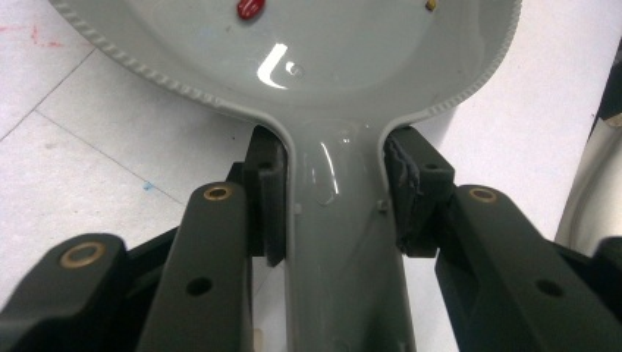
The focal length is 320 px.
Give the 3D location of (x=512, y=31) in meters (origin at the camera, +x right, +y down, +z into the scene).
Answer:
(0.070, -0.051, 0.110)

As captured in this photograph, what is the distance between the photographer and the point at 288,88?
0.111 m

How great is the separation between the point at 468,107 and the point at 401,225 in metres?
0.091

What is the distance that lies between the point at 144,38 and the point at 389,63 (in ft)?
0.284

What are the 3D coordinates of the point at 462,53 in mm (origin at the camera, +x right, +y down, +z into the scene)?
(55, -45, 116)

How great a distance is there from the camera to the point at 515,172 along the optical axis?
0.147 meters

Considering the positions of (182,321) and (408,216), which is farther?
(408,216)

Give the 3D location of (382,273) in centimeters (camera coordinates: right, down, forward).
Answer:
(1.8, 2.5, 8.2)

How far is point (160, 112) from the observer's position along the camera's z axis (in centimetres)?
11.2

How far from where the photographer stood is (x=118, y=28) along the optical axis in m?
0.086

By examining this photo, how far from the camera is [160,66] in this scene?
0.279ft

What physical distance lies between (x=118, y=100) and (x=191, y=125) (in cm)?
2.5

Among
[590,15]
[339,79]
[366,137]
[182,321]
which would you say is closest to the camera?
[182,321]

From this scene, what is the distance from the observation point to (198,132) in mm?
114

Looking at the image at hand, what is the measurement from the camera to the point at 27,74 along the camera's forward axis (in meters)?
0.103

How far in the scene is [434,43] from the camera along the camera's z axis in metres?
0.127

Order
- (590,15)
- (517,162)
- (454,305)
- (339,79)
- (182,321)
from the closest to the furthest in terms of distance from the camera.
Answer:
(182,321)
(454,305)
(339,79)
(517,162)
(590,15)

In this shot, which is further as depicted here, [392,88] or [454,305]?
[392,88]

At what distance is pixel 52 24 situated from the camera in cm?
10.8

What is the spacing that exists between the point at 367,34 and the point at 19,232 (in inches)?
5.32

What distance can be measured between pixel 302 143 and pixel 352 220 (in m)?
0.027

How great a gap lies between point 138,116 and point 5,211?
47 mm

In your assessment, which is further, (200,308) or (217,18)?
(217,18)
